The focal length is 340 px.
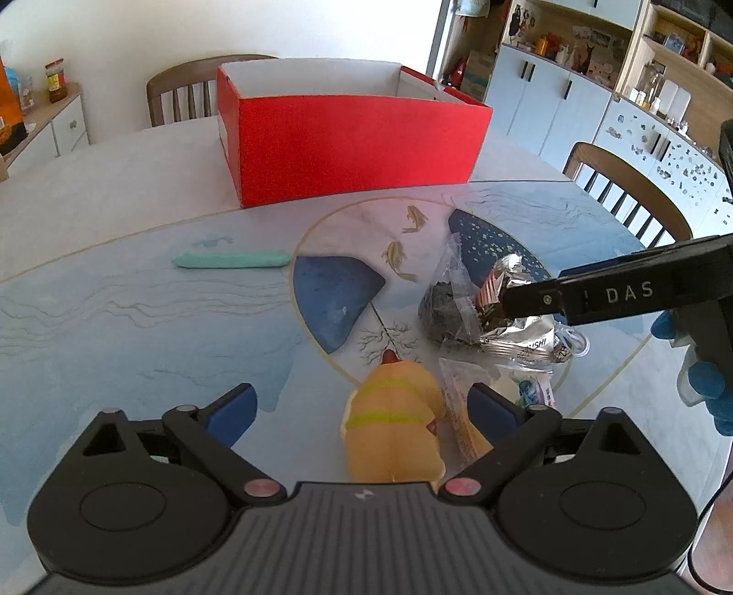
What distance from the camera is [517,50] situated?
176.3 cm

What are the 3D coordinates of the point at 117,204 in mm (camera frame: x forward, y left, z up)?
(284, 260, 107)

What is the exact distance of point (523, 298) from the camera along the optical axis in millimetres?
163

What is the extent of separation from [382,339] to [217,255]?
0.476 feet

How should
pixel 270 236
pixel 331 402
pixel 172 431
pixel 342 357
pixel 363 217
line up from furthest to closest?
1. pixel 363 217
2. pixel 270 236
3. pixel 342 357
4. pixel 331 402
5. pixel 172 431

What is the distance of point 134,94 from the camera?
29.80 inches

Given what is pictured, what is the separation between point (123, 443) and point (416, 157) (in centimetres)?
35.2

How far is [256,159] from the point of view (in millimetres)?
264

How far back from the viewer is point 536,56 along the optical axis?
1659 mm

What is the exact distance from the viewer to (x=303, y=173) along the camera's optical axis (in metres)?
0.297

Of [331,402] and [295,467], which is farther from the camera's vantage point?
[331,402]

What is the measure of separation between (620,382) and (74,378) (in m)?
0.417

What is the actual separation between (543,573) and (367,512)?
0.106ft

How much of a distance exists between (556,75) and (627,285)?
7.898 feet

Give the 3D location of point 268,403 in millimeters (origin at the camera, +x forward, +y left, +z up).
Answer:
(183, 53, -56)

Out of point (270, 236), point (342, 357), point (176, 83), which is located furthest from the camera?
point (176, 83)

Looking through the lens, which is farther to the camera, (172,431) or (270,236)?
(270,236)

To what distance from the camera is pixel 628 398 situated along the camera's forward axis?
217 millimetres

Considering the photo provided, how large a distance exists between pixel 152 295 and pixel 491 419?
0.232 metres

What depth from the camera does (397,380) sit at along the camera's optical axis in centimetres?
15.8

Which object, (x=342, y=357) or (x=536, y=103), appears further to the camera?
(x=536, y=103)

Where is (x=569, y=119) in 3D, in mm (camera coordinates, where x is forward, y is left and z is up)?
(1660, -1324, 1187)

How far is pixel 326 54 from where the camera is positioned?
0.959m
